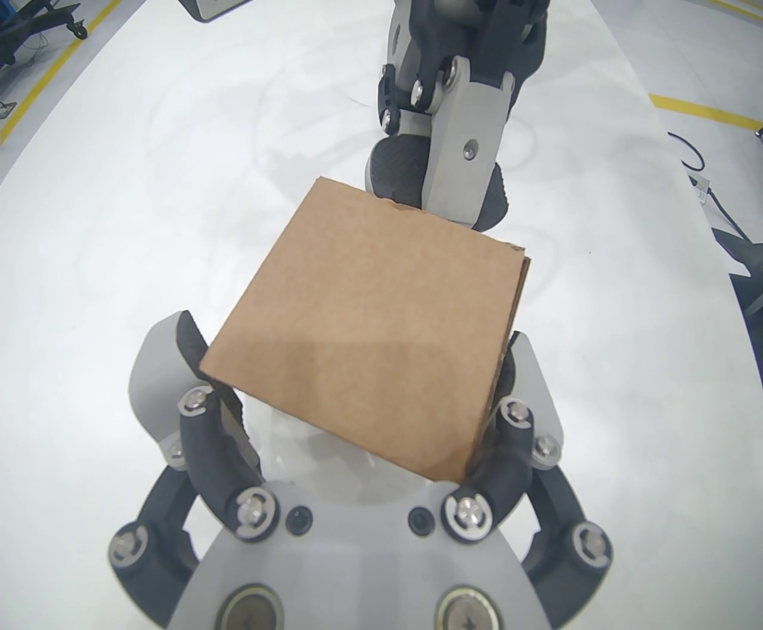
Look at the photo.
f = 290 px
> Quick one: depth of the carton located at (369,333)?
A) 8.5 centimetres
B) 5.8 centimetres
A)
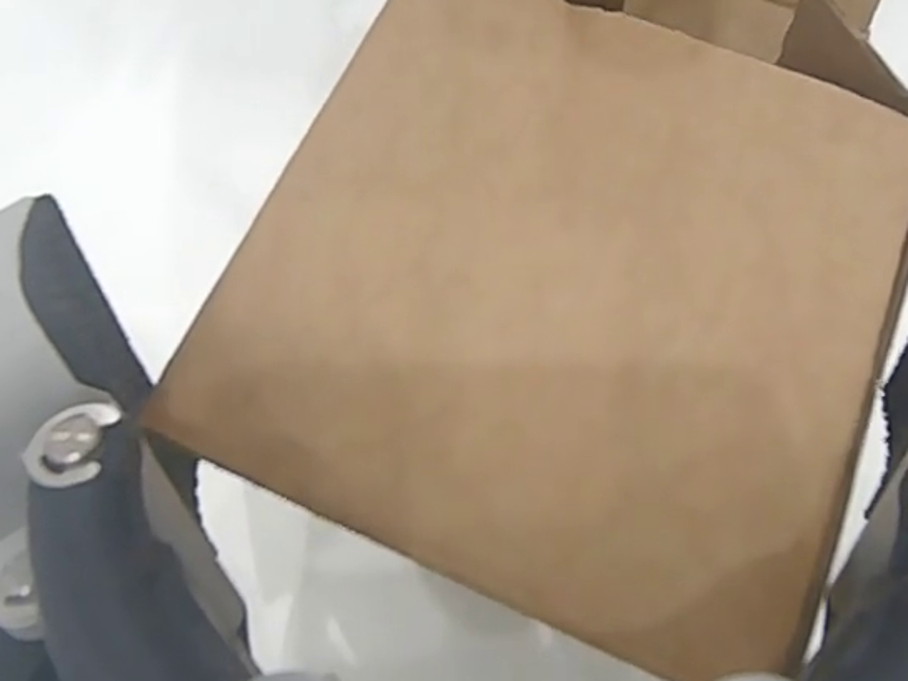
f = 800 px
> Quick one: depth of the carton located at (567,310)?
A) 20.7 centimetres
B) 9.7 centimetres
B)
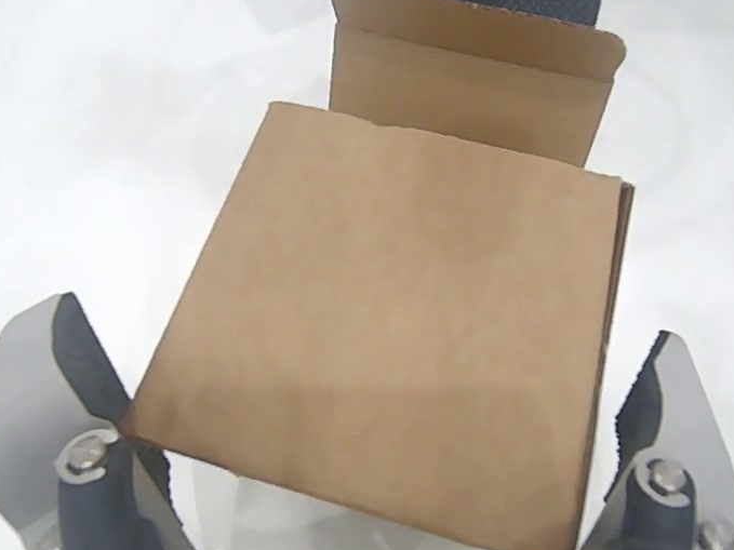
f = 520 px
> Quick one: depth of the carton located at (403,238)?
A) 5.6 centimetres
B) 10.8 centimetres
B)
